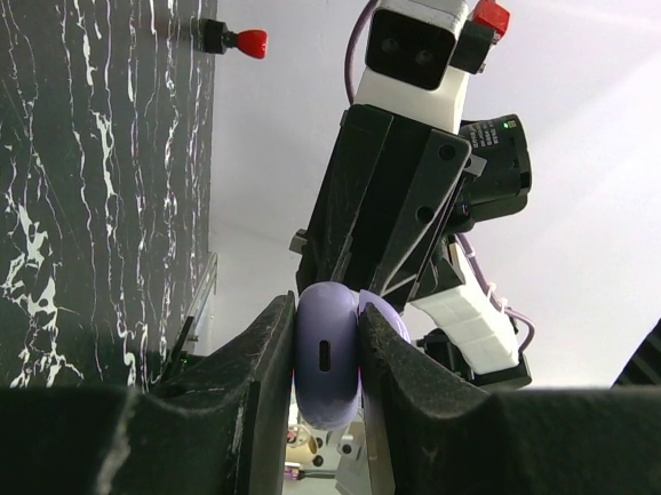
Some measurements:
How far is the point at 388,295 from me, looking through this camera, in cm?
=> 24.5 centimetres
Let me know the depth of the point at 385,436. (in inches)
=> 2.9 inches
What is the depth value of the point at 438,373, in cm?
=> 8.5 centimetres
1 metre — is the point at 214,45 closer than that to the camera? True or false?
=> True
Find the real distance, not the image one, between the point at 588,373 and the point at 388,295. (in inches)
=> 37.2 inches
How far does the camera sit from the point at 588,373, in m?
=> 0.980 metres
